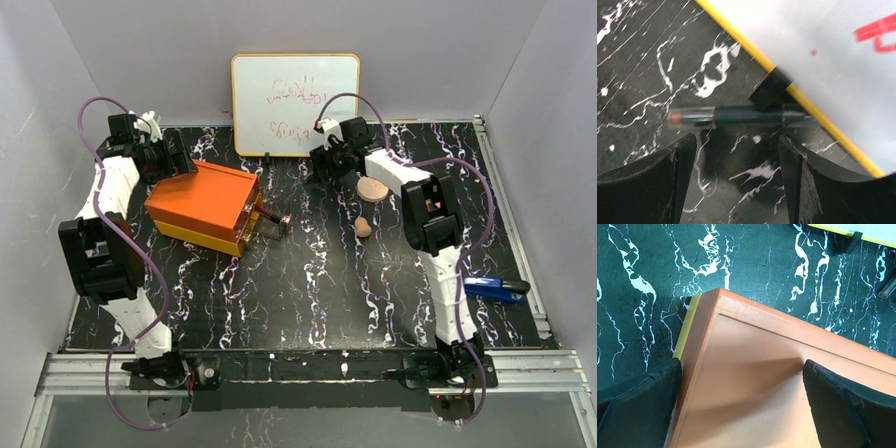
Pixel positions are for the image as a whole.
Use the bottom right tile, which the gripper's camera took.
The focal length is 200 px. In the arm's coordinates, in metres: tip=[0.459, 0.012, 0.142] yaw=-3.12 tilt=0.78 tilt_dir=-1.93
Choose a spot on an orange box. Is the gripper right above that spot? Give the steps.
Orange box: at (774, 378)
Spot straight below the gripper: (741, 362)
Error right in the picture ≈ 0.020 m
Error up in the picture ≈ -0.009 m
Picture right, in the arm's axes = (cos(yaw), sin(yaw)) = (cos(-3.12), sin(-3.12)) = (-1.000, -0.022)
Picture up, in the arm's axes = (-sin(yaw), cos(yaw)) = (0.022, -1.000)
Move = error right × picture right + error up × picture up = 0.020 × (-1.000, -0.022) + (-0.009) × (0.022, -1.000) = (-0.020, 0.009) m
New position = tip + move = (0.459, 0.012) + (-0.020, 0.009) = (0.439, 0.021) m
Length of the move = √((-0.020)² + 0.009²) = 0.022 m
Lined up (within 0.02 m)? 0.022 ≥ 0.02, so no
